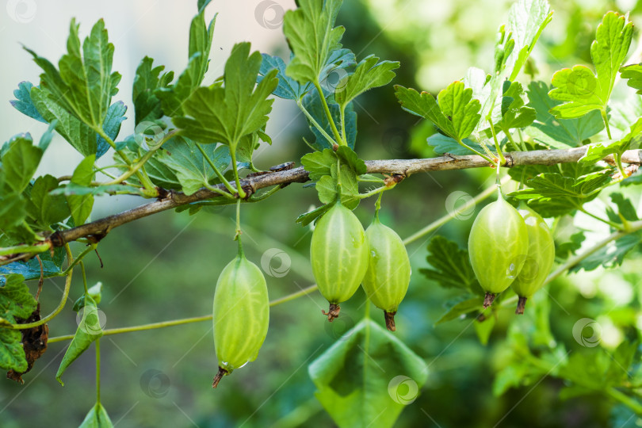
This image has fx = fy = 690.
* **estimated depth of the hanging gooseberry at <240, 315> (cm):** 14.3
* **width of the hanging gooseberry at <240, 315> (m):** 0.012
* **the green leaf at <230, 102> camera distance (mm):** 139
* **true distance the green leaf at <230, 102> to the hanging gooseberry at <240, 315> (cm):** 4.4
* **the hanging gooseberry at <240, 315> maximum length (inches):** 1.2
